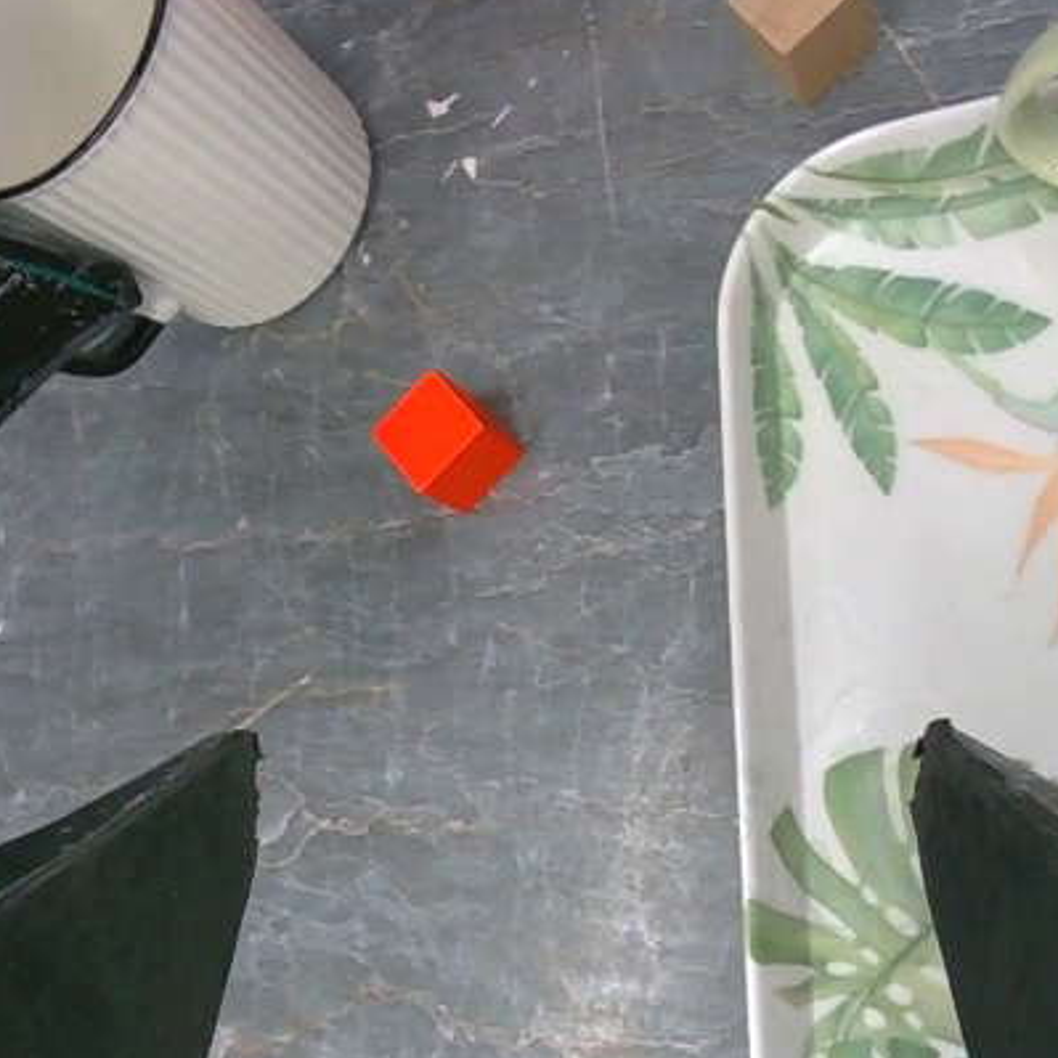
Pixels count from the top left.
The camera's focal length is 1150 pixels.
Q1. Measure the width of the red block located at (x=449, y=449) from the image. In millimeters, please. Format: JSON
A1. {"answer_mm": 33}

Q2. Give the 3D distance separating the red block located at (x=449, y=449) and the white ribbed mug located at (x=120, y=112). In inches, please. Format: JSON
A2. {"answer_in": 4.3}

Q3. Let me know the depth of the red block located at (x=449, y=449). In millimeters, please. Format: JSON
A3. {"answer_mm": 301}

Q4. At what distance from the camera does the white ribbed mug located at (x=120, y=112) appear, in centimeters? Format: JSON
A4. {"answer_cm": 26.9}

